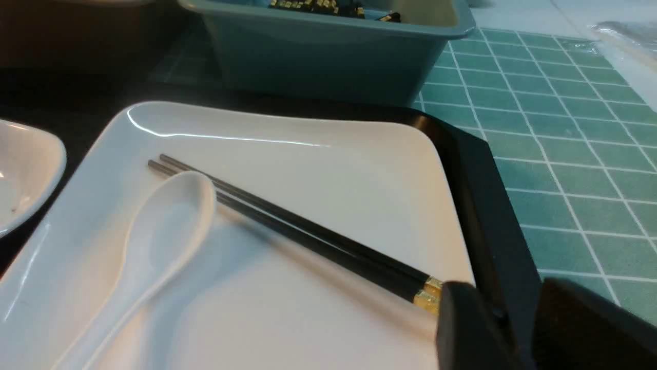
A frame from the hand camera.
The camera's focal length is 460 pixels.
Estimate the real-world distance between the surface at (226, 201) and the surface at (345, 73). Answer in millimetres.
The distance is about 163mm.
Estimate the real-world distance between the surface at (416, 21) and the surface at (549, 169). Answer in millimetres.
The distance is about 213mm.
Estimate the real-world distance between the surface at (622, 82) and the surface at (240, 338). Answer in millimetres.
The distance is about 516mm.
